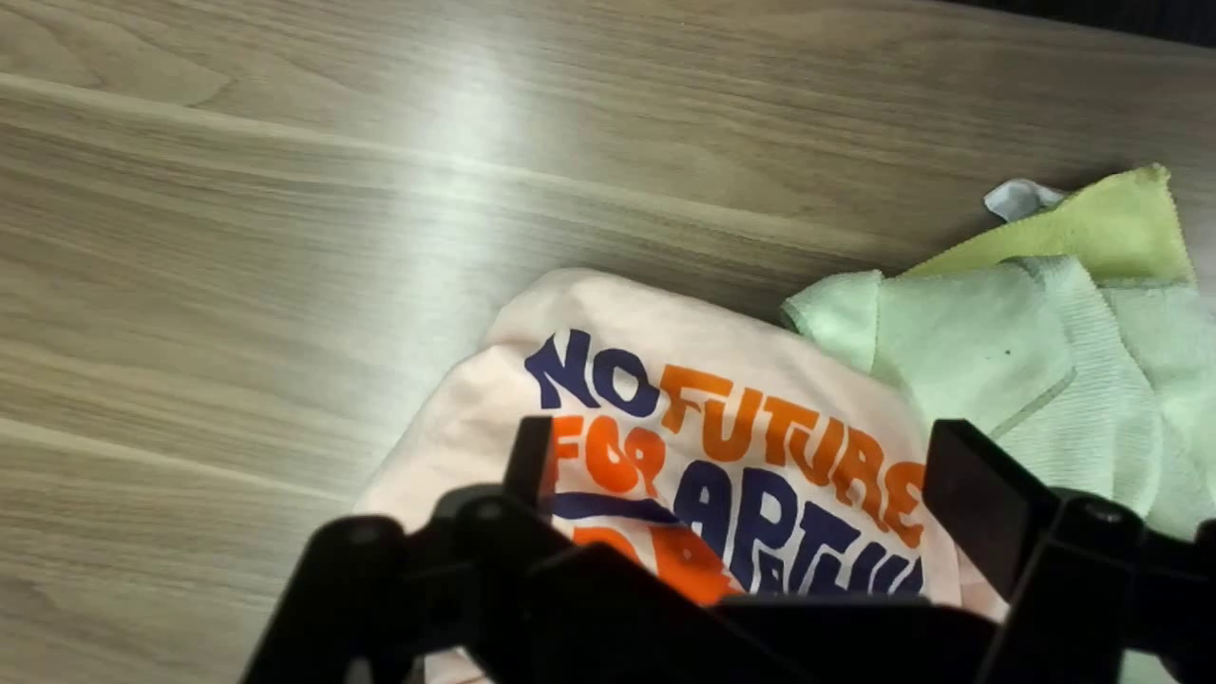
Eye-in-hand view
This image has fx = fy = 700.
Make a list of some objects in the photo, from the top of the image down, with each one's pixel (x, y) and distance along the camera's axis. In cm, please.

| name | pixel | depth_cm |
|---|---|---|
| yellow cloth | [1124, 225] | 31.1 |
| light green cloth | [1109, 392] | 28.6 |
| pink printed t-shirt | [718, 450] | 27.7 |

